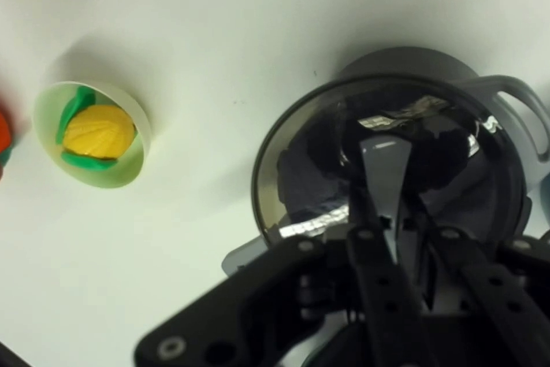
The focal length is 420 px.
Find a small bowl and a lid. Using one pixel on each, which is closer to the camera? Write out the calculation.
Small bowl: at (116, 177), depth: about 29.2 cm
Lid: at (463, 171), depth: about 16.9 cm
Comparison: 16.9 < 29.2
Closer to the camera: lid
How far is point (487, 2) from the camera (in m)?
0.23
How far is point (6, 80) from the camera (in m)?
0.32
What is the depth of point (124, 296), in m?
0.43
